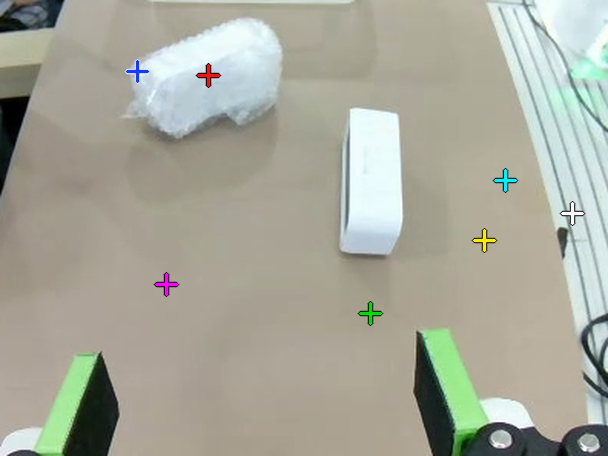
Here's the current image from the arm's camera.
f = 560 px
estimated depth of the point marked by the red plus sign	54 centimetres
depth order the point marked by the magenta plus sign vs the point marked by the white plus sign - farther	the point marked by the white plus sign
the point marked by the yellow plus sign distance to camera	56 centimetres
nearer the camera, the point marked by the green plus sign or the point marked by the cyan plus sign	the point marked by the green plus sign
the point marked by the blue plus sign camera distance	53 centimetres
